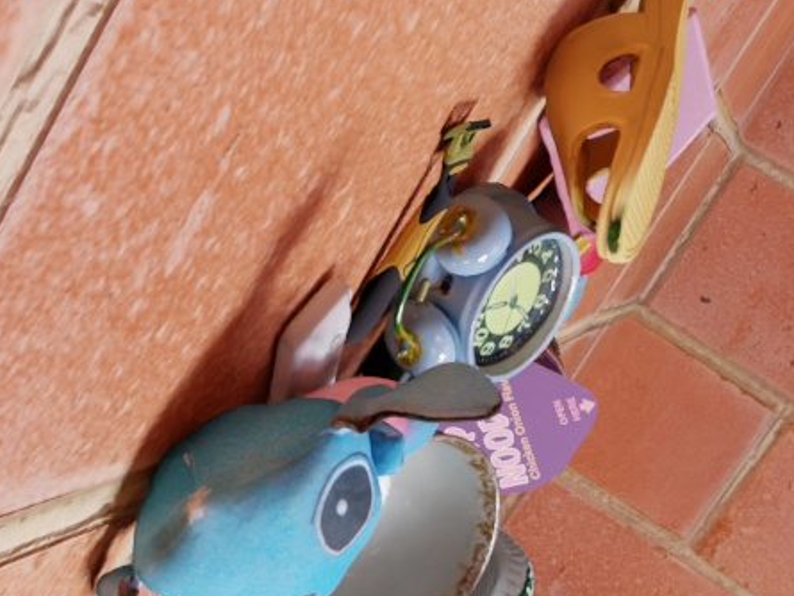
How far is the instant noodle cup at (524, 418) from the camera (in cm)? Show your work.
Edge pixels: (493, 473), (593, 396)
Physical size ≈ 10.0 cm
Size in pixels = sqrt((593 - 493)^2 + (473 - 396)^2) = 126 px
Focal length ≈ 1640 px
Distance = focal length * physical size / size in pixels = 1640 * 10.0 / 126 = 130.2 cm
